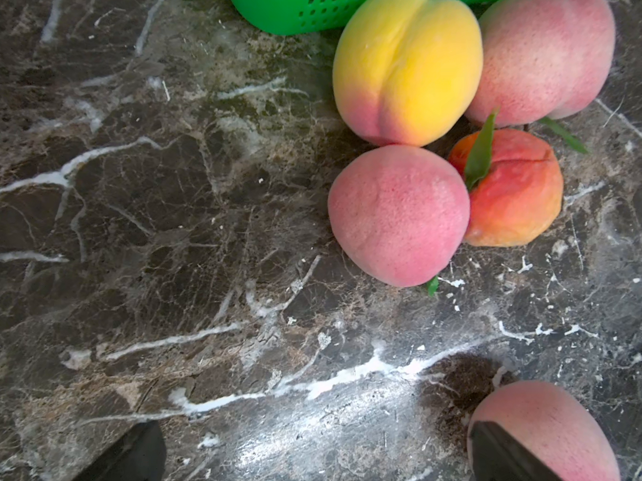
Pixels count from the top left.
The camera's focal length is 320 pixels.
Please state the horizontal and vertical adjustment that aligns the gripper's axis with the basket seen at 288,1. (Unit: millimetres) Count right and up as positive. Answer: (-15, 125)
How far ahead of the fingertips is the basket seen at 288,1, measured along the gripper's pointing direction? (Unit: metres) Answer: 0.16
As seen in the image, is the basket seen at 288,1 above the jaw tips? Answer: yes
